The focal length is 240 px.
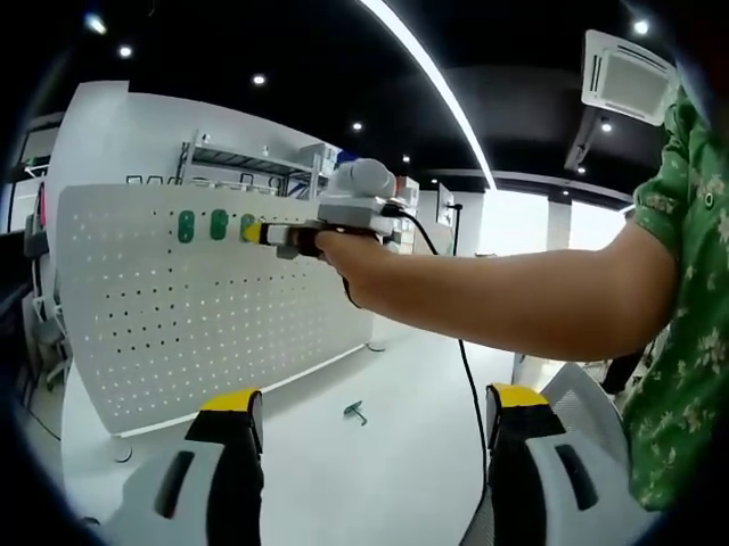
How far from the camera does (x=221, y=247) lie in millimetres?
308

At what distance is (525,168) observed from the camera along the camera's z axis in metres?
3.88

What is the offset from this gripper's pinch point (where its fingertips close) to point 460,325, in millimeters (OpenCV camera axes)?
(69, -15, 44)

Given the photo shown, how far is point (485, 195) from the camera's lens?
5141mm

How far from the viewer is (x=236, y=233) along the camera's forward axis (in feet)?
1.06

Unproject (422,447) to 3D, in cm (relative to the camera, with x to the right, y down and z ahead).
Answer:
(8.3, 27.3, 31.4)

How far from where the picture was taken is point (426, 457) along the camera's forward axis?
291mm

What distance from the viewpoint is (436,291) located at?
175mm

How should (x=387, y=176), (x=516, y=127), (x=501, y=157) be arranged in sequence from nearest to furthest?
(x=387, y=176)
(x=516, y=127)
(x=501, y=157)

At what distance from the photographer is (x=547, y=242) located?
176.29 inches

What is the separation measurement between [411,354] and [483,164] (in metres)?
4.05

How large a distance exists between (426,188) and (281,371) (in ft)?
19.60

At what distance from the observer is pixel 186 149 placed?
1.63m

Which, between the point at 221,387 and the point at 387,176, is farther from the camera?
the point at 221,387

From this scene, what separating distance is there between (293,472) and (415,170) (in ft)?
19.56

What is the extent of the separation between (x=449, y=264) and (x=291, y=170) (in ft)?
9.64

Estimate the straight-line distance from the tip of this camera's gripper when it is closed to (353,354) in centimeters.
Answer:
53.2

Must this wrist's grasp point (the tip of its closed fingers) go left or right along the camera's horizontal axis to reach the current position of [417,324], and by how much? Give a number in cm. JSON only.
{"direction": "right", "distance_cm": 4.0}

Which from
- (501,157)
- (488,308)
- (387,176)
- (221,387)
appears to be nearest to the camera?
(488,308)

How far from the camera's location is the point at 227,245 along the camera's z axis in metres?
0.32

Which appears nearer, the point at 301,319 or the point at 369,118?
the point at 301,319

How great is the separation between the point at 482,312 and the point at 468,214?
589.9 cm

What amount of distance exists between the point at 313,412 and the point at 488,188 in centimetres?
605.1

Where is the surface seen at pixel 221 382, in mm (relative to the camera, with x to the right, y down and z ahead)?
(-258, 180, 331)

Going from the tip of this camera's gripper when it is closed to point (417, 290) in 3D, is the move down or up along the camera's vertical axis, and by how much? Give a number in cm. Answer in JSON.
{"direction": "up", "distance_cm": 4.1}

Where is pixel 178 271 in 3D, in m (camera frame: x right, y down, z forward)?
(-0.266, -0.010, 0.255)
